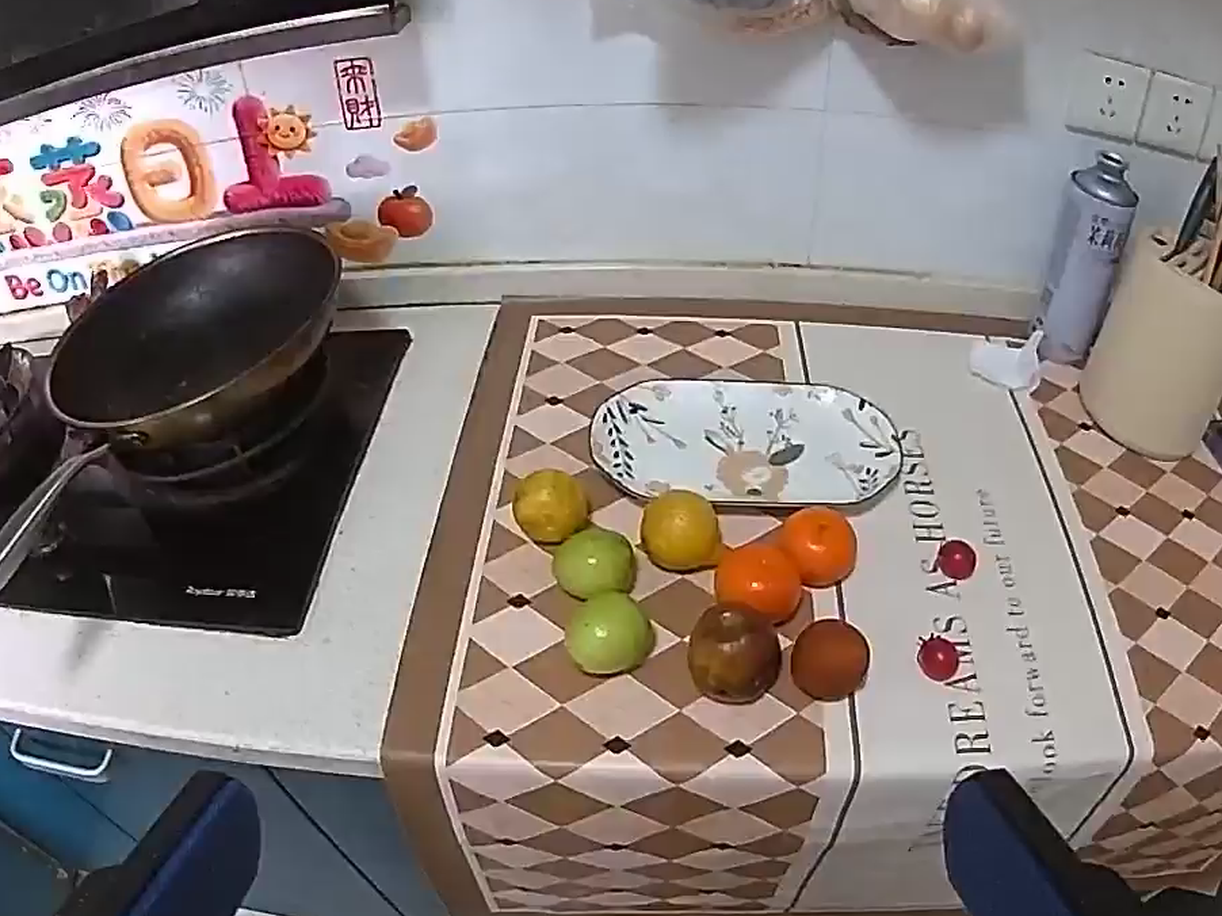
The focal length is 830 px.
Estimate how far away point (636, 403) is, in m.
0.771
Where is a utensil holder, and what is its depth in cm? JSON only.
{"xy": [1171, 358], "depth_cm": 65.2}
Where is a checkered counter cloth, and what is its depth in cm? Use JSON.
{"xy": [595, 778], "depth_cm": 55.4}
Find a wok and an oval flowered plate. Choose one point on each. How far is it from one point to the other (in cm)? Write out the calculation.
Wok: at (195, 338), depth ≈ 79.0 cm
Oval flowered plate: at (676, 412), depth ≈ 77.6 cm
Offset in the image plane ≈ 50.9 cm
Depth offset = 79.0 − 77.6 = 1.4 cm
Distance = √(offset in the image plane² + depth offset²) = √(50.9² + 1.4²) = 50.9 cm
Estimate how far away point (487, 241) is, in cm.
88.7
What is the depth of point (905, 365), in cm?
83.3
